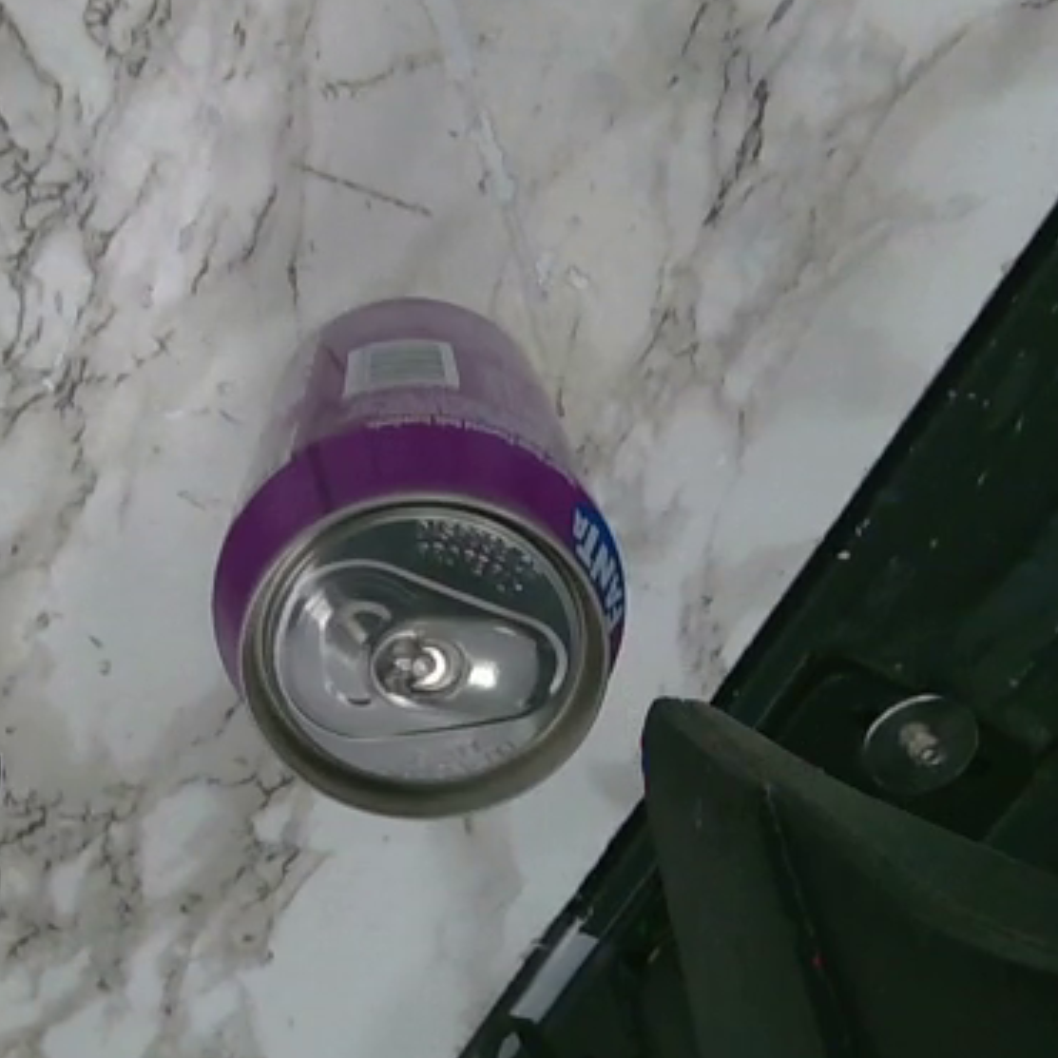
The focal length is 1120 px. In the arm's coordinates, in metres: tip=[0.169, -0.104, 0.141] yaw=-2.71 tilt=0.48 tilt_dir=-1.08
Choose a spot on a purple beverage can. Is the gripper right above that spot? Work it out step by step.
Purple beverage can: at (420, 577)
Where the gripper would land: (323, 666)
Offset right in the picture ~ 0.014 m
Offset up in the picture ~ 0.014 m
Picture right, in the arm's axes = (cos(yaw), sin(yaw)) = (cos(-2.71), sin(-2.71)) = (-0.908, -0.418)
Picture up, in the arm's axes = (-sin(yaw), cos(yaw)) = (0.418, -0.908)
Move = offset right * picture right + offset up * picture up = 0.014 * (-0.908, -0.418) + 0.014 * (0.418, -0.908) = (-0.007, -0.019) m
Target = tip + move = (0.169, -0.104) + (-0.007, -0.019) = (0.162, -0.123) m
Distance to move = sqrt((-0.007)**2 + (-0.019)**2) = 0.02025 m
Lined up (within 0.02 m)? 0.02025 >= 0.02, so no
